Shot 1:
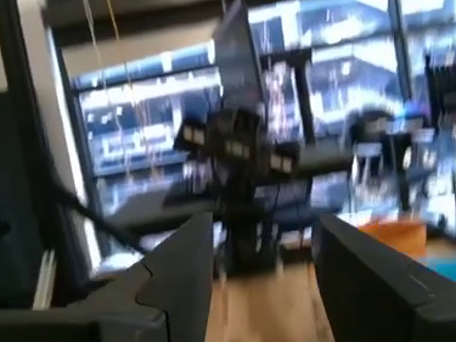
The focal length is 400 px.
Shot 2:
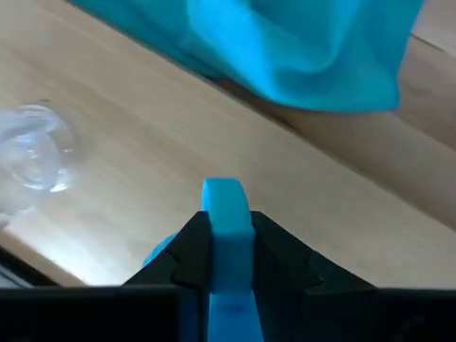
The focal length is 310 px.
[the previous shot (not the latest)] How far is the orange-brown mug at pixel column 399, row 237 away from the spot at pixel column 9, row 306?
The distance is about 2.5 feet.
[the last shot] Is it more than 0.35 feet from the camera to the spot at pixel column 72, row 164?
yep
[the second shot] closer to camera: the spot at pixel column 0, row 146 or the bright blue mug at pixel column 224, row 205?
Going with the bright blue mug at pixel column 224, row 205.
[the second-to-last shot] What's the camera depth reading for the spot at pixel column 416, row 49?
Close to 12.9 feet.
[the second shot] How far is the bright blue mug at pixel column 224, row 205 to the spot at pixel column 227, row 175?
It comes to 0.3 feet.
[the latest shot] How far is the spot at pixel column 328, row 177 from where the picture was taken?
Around 0.6 feet.
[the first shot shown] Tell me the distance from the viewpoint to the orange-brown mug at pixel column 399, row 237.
About 1.4 feet.
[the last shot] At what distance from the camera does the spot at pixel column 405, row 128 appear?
Roughly 0.7 feet from the viewpoint.
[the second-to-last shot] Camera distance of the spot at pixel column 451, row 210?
11.6 feet from the camera.
